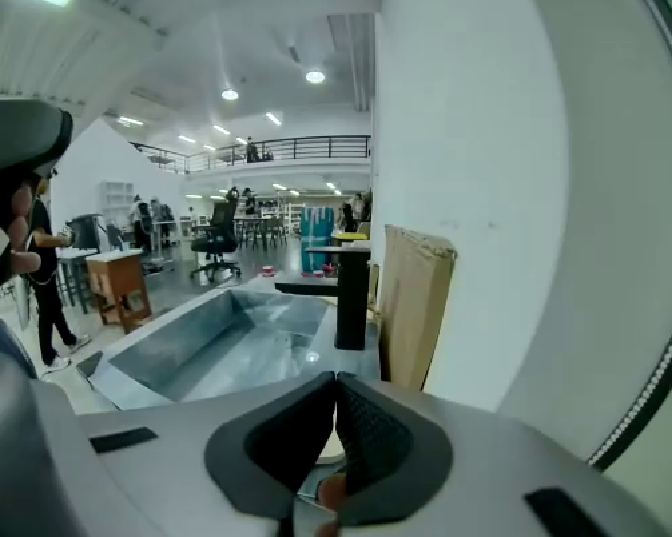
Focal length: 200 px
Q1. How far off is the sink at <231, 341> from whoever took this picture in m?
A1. 0.535 m

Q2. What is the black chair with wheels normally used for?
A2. It is normally used for sitting on, usually while working at a desk.

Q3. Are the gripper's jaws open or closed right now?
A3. Closed, or very nearly so

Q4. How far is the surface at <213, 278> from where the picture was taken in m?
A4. 2.451 m

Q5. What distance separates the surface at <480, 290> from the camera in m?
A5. 0.108 m

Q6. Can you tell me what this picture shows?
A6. A gripper with dark jaws is held in front of a metal sink beside a white wall, with a large, bright workspace of tables, chairs and people behind it.

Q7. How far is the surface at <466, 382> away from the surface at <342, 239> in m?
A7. 2.546 m

